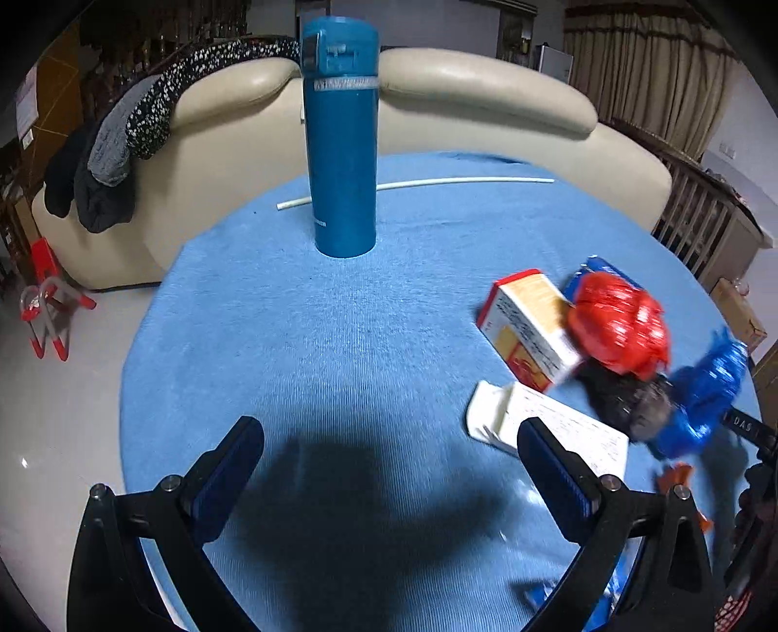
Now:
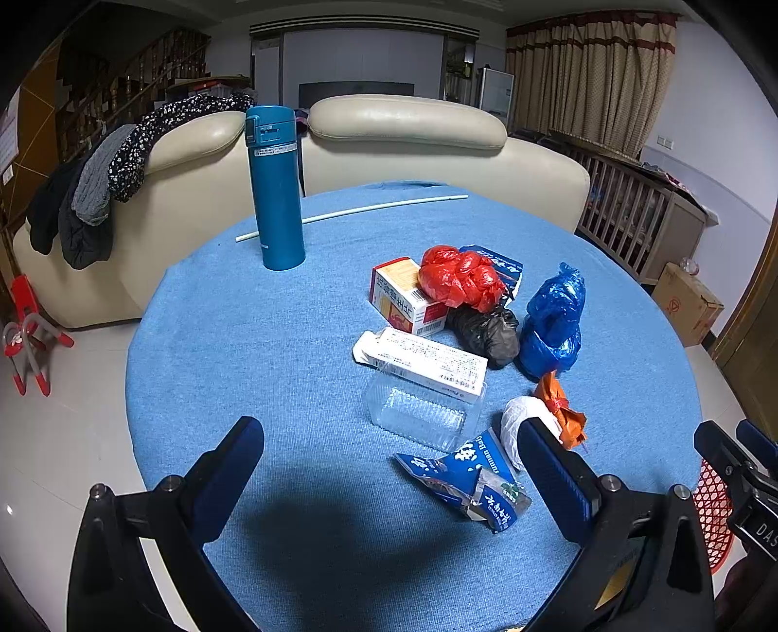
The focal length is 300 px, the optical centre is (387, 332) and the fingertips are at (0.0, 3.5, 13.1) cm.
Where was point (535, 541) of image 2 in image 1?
out of view
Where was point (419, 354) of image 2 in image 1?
[562, 434]
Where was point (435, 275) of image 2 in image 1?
[608, 326]
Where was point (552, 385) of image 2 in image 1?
[687, 476]
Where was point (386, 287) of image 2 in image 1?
[516, 317]
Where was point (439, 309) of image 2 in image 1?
[584, 363]
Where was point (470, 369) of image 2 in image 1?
[613, 454]
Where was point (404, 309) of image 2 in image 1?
[544, 360]
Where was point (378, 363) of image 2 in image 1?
[508, 448]
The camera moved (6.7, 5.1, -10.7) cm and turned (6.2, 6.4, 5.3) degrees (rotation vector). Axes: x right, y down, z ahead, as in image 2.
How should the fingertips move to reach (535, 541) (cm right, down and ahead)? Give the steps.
In image 1: out of view, so can't triangulate
Estimated depth ~ 15.7 cm
Right of the camera ~ 10.6 cm
Down from the camera ~ 15.0 cm
Offset = (right, down, depth) - fingertips = (10.6, 15.0, 15.7) - (0.0, 3.5, 13.1) = (10.6, 11.5, 2.6) cm
Would closing now pinch that exact spot? no
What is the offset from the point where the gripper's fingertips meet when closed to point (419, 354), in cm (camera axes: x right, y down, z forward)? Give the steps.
In image 1: (562, 434)
Lens distortion: too large to triangulate
Estimated depth ~ 26.6 cm
Right of the camera = (x - centre x) * depth / focal length = (419 - 387) * 26.6 / 300 = 2.8 cm
Down from the camera = (y - centre y) * depth / focal length = (354 - 332) * 26.6 / 300 = 2.0 cm
Offset = (right, down, depth) - fingertips = (2.8, 2.0, 26.6) - (0.0, 3.5, 13.1) = (2.8, -1.5, 13.5) cm
Would closing now pinch that exact spot? no
